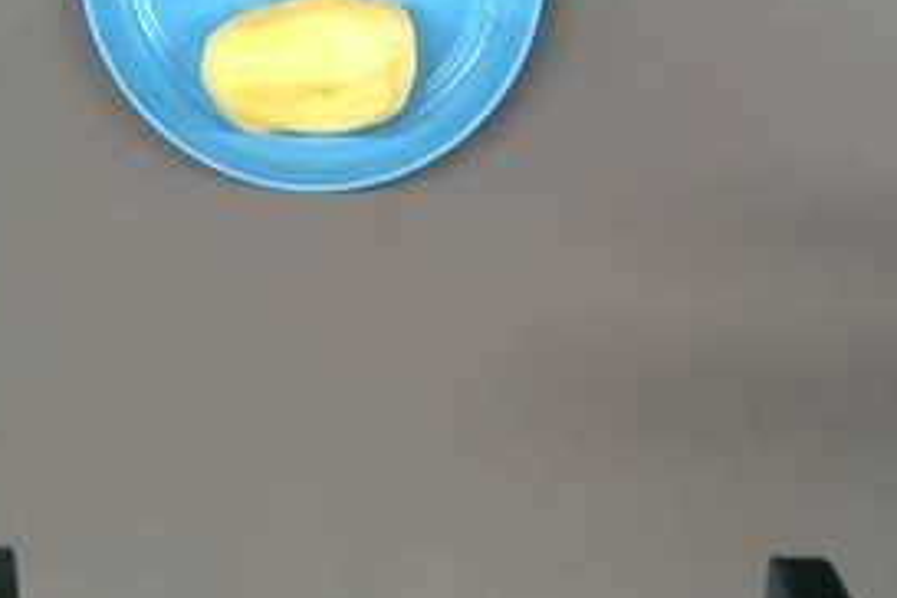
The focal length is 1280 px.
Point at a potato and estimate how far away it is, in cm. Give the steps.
Pixel: (310, 60)
Edge pixels: (202, 64), (415, 64)
Apparent size = 415 - 202 = 213 px
Actual size ≈ 8.9 cm
Distance from the camera = focal length × actual size / apparent size = 1280 × 8.9 / 213 = 53.5 cm
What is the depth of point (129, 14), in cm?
55.4
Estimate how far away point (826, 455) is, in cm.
61.0
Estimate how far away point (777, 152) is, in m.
0.585
